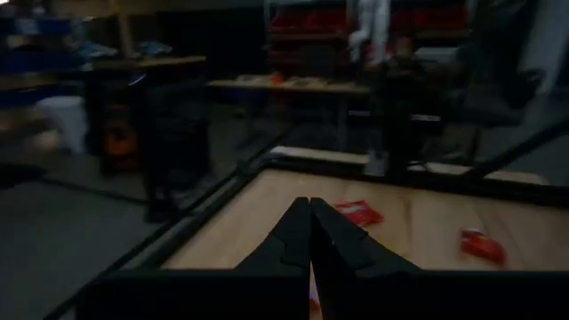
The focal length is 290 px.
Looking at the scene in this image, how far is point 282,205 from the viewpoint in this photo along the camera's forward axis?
647 millimetres

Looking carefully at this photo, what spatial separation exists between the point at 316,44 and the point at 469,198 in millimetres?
3635

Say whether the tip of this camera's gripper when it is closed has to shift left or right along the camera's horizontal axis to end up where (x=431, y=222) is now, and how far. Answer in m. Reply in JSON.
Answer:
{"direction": "right", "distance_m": 0.280}

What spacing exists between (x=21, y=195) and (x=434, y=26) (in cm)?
482.5

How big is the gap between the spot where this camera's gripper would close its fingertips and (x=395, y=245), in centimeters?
46.1

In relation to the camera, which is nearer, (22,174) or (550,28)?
(22,174)

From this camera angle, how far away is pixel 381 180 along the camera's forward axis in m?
0.742

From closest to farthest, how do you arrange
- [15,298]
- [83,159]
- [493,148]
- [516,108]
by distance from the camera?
[15,298] → [516,108] → [493,148] → [83,159]

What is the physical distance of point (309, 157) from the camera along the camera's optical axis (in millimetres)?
865

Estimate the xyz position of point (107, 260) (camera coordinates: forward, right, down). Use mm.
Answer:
(1700, -1069, 585)

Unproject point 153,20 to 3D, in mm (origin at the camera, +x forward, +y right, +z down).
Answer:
(4304, -2008, -2141)

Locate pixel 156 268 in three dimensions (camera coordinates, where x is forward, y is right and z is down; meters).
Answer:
(0.469, -0.214, 0.173)

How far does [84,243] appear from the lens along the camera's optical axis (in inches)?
72.89

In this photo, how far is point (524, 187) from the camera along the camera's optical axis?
67.3 centimetres

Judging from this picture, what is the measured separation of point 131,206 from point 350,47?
2.417 m

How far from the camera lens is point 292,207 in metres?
0.095

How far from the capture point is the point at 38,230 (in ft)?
6.498

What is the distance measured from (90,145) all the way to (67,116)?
0.369m

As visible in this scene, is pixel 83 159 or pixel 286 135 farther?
pixel 286 135

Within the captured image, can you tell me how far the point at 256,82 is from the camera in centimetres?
331.1

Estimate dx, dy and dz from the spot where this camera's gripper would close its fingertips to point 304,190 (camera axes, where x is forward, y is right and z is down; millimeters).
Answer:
(603, 34, 50)

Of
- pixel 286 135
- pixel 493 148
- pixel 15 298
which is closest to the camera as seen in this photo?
pixel 15 298

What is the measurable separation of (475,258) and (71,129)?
3.619 metres

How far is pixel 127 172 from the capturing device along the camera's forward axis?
2.855 metres

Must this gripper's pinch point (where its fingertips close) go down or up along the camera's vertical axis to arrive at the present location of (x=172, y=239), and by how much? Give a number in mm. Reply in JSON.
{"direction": "down", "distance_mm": 122}

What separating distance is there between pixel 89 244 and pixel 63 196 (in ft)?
2.852

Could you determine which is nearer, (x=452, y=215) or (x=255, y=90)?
(x=452, y=215)
